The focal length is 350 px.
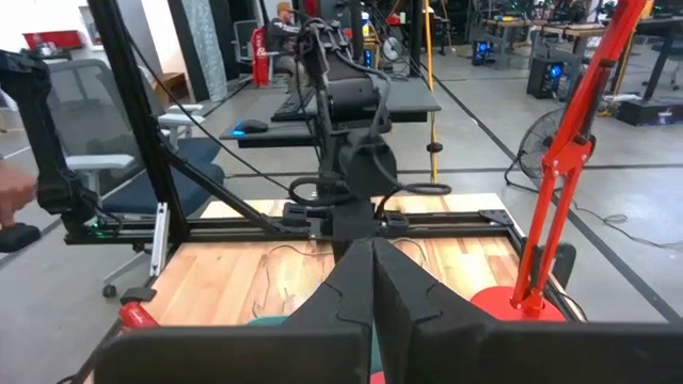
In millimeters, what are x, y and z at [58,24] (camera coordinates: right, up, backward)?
(-3638, 2213, -4437)

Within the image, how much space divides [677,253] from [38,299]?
11.845ft

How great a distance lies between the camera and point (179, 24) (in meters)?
4.955

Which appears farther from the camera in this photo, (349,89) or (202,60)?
(202,60)

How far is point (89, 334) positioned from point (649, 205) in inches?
138.88

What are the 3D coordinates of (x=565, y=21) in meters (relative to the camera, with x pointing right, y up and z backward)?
(3.448, 2.622, -5.184)

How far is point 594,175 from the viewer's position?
283.2cm

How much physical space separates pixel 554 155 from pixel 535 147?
8.175 feet

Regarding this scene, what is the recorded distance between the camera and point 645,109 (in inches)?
140.41

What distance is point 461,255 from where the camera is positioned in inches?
27.67

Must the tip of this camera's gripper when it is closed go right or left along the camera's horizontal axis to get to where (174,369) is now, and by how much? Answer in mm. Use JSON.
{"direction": "left", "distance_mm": 27}

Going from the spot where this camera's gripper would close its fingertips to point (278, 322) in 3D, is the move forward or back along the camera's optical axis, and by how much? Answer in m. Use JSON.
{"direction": "forward", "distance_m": 0.321}

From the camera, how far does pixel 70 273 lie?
2.057m

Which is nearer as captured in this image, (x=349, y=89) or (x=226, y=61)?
(x=349, y=89)

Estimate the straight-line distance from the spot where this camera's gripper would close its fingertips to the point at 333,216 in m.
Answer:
0.351

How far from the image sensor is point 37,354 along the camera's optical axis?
157.3 centimetres

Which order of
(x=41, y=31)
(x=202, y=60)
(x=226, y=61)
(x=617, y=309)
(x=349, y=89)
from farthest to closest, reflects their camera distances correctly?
1. (x=226, y=61)
2. (x=202, y=60)
3. (x=41, y=31)
4. (x=617, y=309)
5. (x=349, y=89)

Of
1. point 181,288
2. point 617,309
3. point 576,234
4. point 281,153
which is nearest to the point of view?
point 181,288

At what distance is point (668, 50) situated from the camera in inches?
142.98

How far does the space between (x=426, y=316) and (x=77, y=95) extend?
203.5 cm

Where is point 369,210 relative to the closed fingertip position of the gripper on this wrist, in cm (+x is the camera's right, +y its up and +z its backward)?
(3.2, -0.4, -35.5)

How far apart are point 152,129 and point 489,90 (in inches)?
224.89

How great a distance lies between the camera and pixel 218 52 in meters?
5.560

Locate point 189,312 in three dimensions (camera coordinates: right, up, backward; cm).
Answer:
(-26.6, -21.0, -61.2)

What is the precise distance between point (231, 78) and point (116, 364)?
6750mm

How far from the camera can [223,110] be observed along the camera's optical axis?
5.044 metres

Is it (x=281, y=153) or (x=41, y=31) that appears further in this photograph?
(x=41, y=31)
